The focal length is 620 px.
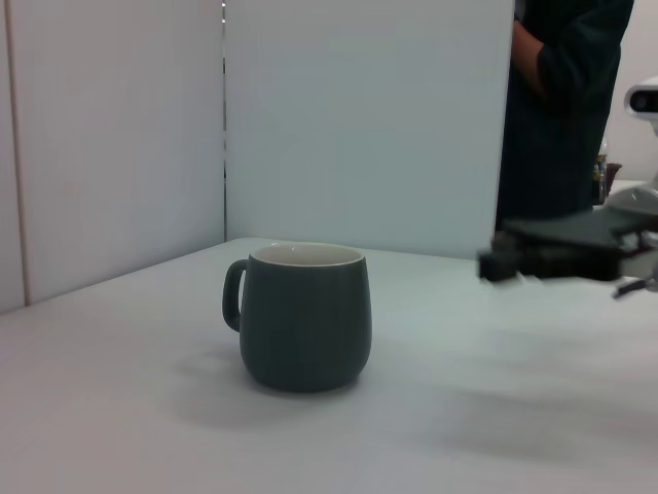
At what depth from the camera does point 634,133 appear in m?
2.08

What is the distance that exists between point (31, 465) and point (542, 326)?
1.371 feet

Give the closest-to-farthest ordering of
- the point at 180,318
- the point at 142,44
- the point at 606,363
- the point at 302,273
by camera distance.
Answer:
the point at 302,273 < the point at 606,363 < the point at 180,318 < the point at 142,44

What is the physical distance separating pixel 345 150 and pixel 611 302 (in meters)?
0.37

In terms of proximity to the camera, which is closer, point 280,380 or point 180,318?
point 280,380

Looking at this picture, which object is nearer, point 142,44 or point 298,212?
point 142,44

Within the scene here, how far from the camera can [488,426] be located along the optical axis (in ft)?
1.23

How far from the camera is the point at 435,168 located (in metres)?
0.80

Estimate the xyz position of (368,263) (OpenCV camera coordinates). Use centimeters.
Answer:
(5.8, 1.8, 77.8)

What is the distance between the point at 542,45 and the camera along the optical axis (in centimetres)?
97.6

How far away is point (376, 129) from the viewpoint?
2.639ft

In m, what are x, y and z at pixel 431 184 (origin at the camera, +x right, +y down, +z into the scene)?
(0.139, -0.083, 0.801)

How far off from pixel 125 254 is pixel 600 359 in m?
0.49

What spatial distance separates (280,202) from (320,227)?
0.219ft

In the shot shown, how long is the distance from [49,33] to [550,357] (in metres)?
0.51

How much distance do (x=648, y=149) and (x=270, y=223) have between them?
5.540 ft

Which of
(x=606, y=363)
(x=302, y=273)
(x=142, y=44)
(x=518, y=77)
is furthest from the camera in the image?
(x=518, y=77)

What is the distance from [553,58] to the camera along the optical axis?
37.99 inches

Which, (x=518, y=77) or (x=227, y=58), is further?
(x=518, y=77)

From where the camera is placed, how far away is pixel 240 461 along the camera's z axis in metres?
0.33

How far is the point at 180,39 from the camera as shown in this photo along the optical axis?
742 millimetres

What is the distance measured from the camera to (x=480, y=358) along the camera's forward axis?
48.1cm

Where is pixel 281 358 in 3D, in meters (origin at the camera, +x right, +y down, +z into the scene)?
(-0.027, 0.071, 0.409)
